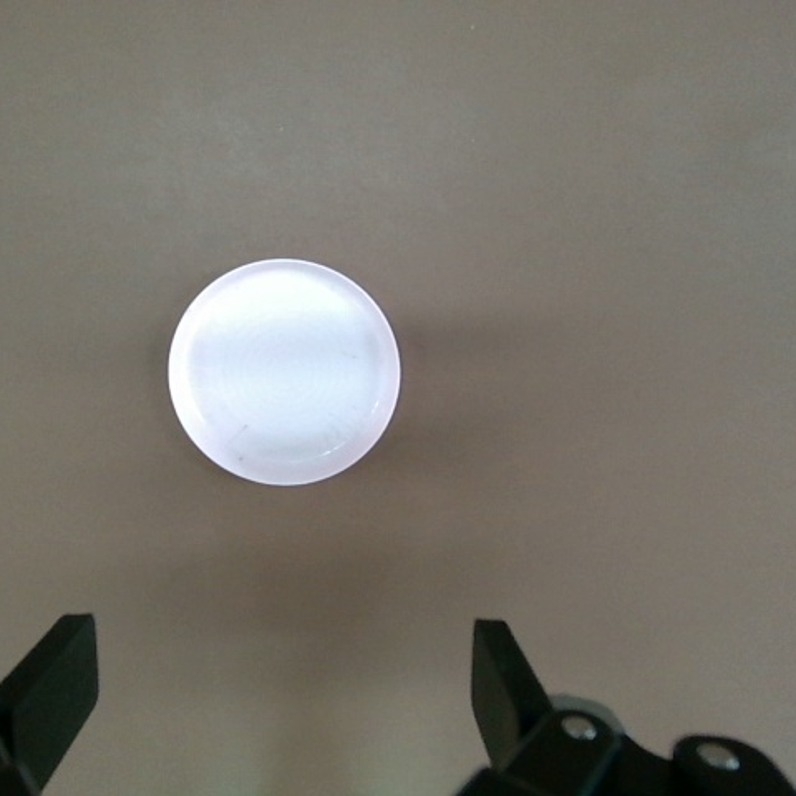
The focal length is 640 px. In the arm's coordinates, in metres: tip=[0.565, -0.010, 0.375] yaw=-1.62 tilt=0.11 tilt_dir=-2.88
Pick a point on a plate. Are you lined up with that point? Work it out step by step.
Plate: at (286, 372)
Spot straight below the gripper: (299, 374)
Gap right in the picture ~ -0.011 m
Gap up in the picture ~ 0.002 m
Picture right, in the arm's axes = (cos(yaw), sin(yaw)) = (cos(-1.62), sin(-1.62)) = (-0.049, -0.999)
Picture up, in the arm's axes = (-sin(yaw), cos(yaw)) = (0.999, -0.049)
Move = gap right * picture right + gap up * picture up = -0.011 * (-0.049, -0.999) + 0.002 * (0.999, -0.049) = (0.003, 0.011) m
New position = tip + move = (0.565, -0.010) + (0.003, 0.011) = (0.568, 0.001) m
Distance to move = sqrt(0.003**2 + 0.011**2) = 0.011 m
Lined up (within 0.02 m)? 0.011 < 0.02, so yes
